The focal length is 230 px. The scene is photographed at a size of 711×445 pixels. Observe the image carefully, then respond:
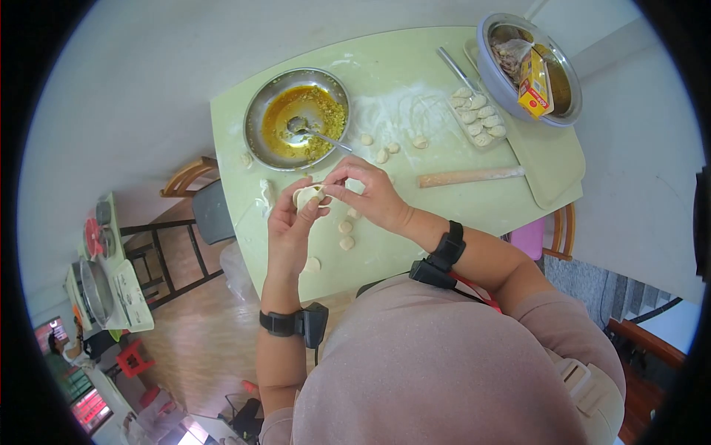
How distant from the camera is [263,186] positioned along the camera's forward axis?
1.497 feet

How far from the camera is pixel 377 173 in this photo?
282mm

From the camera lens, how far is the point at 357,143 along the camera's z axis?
47.1 centimetres

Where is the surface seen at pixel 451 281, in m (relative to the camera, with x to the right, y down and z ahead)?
(0.131, 0.086, 0.318)

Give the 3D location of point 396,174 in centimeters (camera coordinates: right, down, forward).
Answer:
(6.9, -10.5, 47.7)

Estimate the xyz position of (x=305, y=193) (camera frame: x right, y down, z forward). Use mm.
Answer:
(-78, -41, 297)

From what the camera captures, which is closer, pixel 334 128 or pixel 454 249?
pixel 454 249

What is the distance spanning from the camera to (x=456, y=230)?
1.006 feet

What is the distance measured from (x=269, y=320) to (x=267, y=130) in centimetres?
41.2

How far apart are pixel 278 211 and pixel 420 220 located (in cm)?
19.3

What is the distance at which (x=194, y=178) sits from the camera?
2.535 feet

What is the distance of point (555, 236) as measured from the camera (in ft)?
2.737

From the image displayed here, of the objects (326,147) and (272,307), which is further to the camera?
(326,147)

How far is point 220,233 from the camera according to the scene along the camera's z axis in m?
0.930

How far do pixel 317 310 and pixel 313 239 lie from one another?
0.214 meters

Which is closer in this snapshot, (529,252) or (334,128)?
(334,128)

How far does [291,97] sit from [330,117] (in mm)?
116

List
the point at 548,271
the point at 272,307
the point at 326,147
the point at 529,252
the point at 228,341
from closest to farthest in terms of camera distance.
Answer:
the point at 272,307, the point at 326,147, the point at 529,252, the point at 548,271, the point at 228,341

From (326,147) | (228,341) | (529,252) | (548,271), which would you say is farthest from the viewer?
(228,341)

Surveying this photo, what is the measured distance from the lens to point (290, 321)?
29.4 cm

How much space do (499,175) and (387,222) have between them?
0.337 meters

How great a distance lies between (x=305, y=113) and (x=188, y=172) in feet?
2.201

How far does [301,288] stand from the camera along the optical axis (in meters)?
0.501
